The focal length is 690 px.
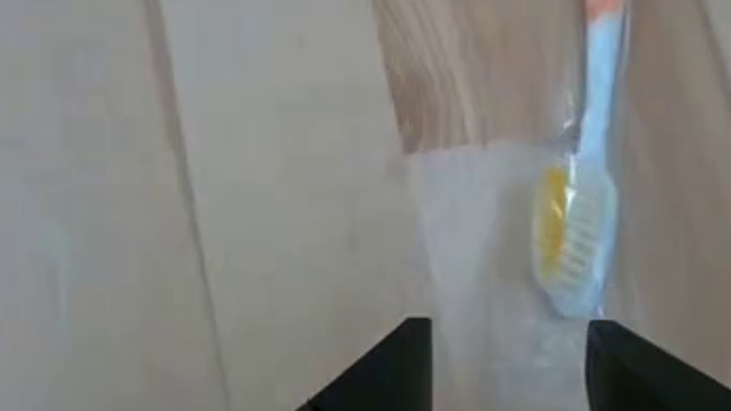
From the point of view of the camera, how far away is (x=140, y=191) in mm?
143

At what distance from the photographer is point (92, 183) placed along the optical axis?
0.468 ft

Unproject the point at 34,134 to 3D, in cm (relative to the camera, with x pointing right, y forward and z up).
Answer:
(-6.5, 14.5, 1.4)

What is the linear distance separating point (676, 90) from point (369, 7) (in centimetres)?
7.2

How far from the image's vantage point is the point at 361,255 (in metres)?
0.141

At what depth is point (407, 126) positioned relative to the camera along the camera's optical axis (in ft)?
0.483

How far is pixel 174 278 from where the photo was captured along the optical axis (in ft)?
0.456

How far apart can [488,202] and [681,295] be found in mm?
46

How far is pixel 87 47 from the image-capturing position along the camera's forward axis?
0.149m

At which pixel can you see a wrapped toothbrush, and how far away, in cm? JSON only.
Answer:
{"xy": [590, 98], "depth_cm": 15.0}

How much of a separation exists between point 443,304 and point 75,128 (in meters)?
0.082

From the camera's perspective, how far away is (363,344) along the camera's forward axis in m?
0.137

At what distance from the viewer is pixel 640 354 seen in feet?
0.279

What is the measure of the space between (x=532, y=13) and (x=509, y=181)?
40 mm

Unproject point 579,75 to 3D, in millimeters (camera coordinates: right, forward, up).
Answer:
(48, 151, 29)
